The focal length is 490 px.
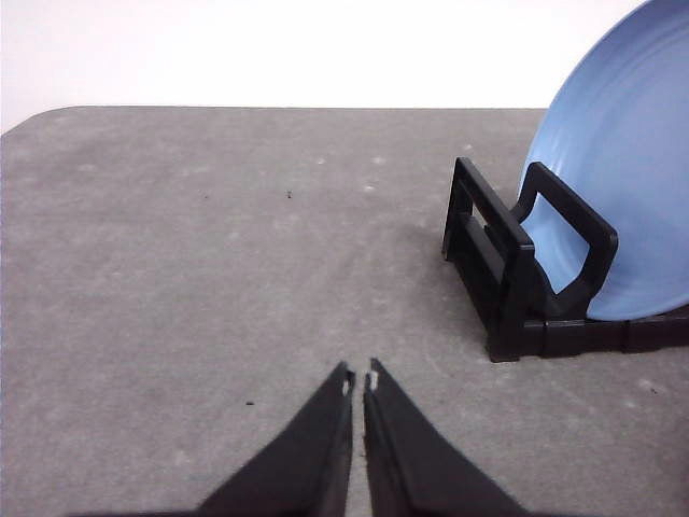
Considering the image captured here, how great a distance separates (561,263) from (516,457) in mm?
140

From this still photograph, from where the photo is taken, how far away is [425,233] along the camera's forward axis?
0.406m

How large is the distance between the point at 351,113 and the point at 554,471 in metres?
0.541

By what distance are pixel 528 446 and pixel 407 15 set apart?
1.870ft

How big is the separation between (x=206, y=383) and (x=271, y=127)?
419mm

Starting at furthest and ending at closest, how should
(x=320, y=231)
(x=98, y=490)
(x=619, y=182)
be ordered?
(x=320, y=231), (x=619, y=182), (x=98, y=490)

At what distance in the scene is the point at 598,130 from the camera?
1.140 ft

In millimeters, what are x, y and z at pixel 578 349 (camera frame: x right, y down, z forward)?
(129, 54, 287)

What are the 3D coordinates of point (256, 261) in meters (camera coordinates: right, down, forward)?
(-0.076, 0.003, 0.365)

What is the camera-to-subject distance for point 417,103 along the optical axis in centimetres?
70.0

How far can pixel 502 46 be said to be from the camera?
2.181 ft

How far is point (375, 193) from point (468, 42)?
32.6cm

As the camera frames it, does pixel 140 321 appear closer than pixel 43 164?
Yes

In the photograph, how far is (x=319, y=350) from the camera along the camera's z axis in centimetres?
28.8

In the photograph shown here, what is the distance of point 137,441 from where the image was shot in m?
0.234

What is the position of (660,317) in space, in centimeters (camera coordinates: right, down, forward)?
(17.5, 3.5, 28.5)

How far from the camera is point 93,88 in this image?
66.4 cm

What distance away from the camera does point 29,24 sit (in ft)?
2.025

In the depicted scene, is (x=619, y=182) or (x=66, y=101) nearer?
(x=619, y=182)

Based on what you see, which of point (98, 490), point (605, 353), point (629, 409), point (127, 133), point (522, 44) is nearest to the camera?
point (98, 490)

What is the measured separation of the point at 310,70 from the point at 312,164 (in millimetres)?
212

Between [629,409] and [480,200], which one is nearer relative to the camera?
[629,409]

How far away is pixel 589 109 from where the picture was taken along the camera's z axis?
35.3 centimetres
